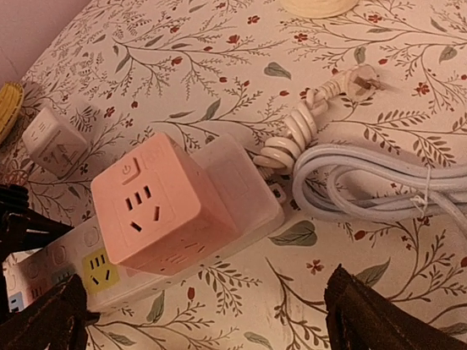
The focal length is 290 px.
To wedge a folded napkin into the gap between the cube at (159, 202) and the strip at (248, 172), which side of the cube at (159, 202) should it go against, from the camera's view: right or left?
right
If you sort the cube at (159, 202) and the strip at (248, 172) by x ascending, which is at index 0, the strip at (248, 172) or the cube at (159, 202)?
the cube
